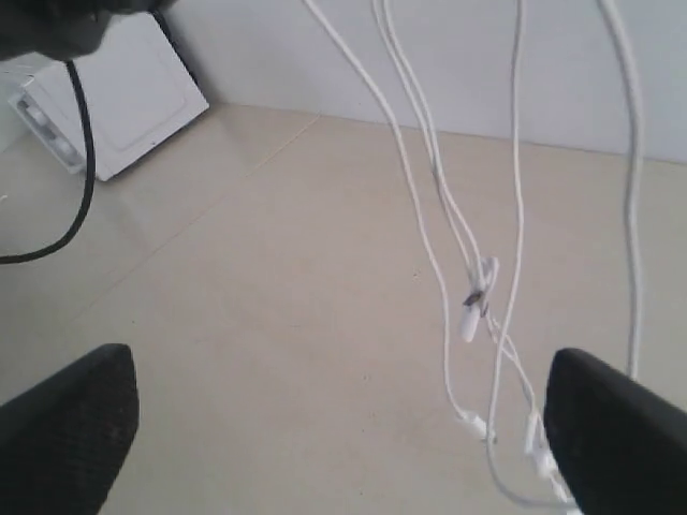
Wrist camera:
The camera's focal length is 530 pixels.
(1) Point 639,425 vs point 151,118: is the first one nearer the camera? Reply YES or NO.
Solution: YES
(2) Where along the depth axis is point 432,287, counting from the camera?
Solution: roughly 54.0 centimeters
(3) Is point 620,182 nearer than 90 centimeters to the camera or not? Reply YES or NO.
Solution: YES
(4) Give the depth of point 646,436 relative to the camera.
Solution: roughly 8.3 centimeters
(5) Please compute the straight-line distance between point 541,102 and point 432,287.
Solution: roughly 24.2 centimeters
(6) please estimate depth for point 541,102
Solution: roughly 58.7 centimeters
(7) Tell me the distance from the viewpoint to point 499,207.
Solution: roughly 58.6 centimeters
